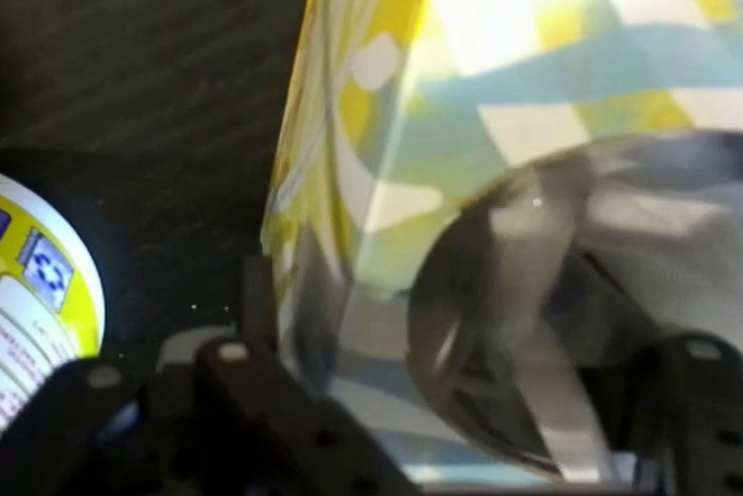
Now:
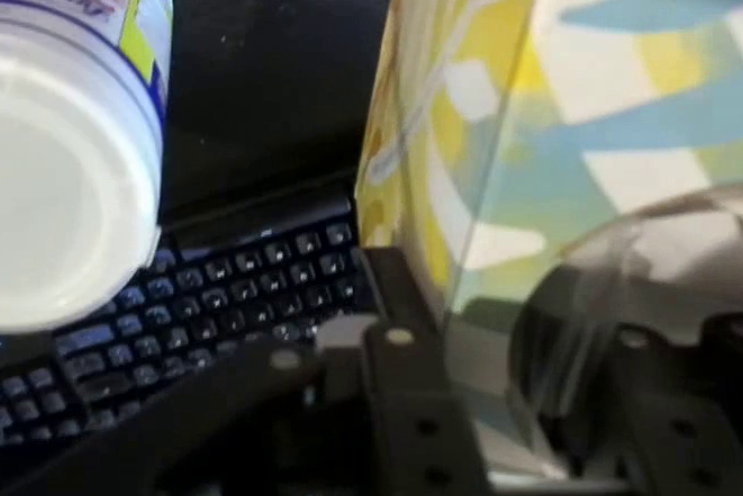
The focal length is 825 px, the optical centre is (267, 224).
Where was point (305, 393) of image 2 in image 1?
on the gripper
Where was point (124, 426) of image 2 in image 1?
on the gripper
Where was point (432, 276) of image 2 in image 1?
moved
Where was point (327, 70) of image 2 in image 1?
hidden
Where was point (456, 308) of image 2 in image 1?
moved
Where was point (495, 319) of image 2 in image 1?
moved
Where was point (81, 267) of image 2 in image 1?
out of view
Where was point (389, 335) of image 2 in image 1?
on the gripper
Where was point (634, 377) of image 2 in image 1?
on the gripper
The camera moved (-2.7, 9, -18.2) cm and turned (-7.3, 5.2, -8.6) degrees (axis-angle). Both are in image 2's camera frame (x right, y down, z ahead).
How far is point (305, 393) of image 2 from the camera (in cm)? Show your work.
Match in image 1: it moves with the camera, so can't triangulate
Depth ≈ 11.4 cm
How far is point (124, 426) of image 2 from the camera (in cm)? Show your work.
Match in image 1: it moves with the camera, so can't triangulate
Depth ≈ 10.4 cm
